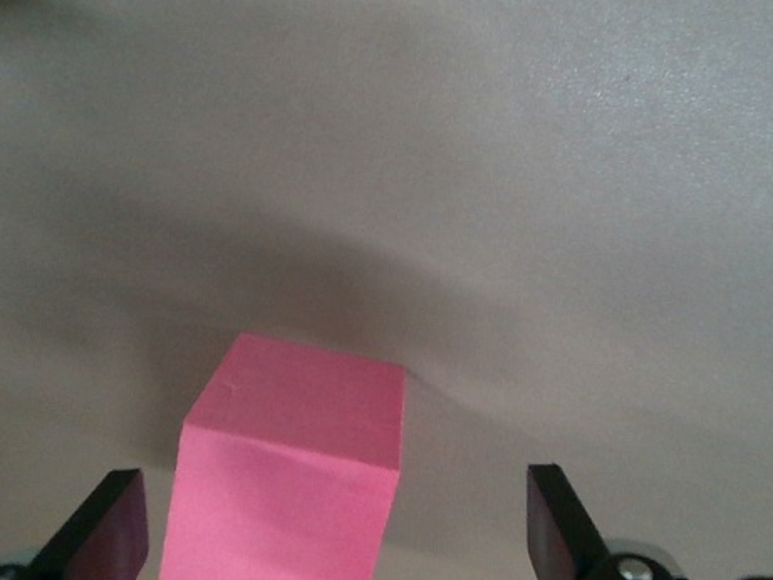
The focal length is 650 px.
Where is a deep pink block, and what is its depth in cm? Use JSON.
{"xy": [285, 480], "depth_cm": 16.8}
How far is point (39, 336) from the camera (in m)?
0.232
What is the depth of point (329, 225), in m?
0.214
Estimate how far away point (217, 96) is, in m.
0.203
